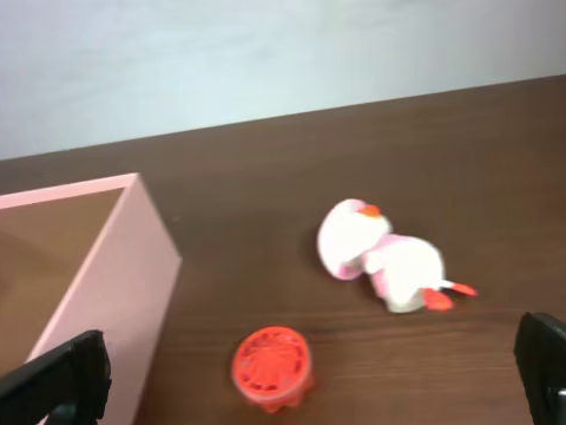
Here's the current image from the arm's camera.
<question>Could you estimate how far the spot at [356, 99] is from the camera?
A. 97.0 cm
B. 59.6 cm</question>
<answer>B. 59.6 cm</answer>
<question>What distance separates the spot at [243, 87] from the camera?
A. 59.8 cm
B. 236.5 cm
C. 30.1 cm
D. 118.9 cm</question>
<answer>A. 59.8 cm</answer>
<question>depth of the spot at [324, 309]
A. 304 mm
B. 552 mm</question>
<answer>A. 304 mm</answer>
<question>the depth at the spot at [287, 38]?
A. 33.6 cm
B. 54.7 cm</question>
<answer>B. 54.7 cm</answer>
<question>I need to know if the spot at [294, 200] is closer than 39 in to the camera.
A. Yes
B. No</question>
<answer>A. Yes</answer>
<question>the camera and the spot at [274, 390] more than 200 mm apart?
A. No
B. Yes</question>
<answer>B. Yes</answer>
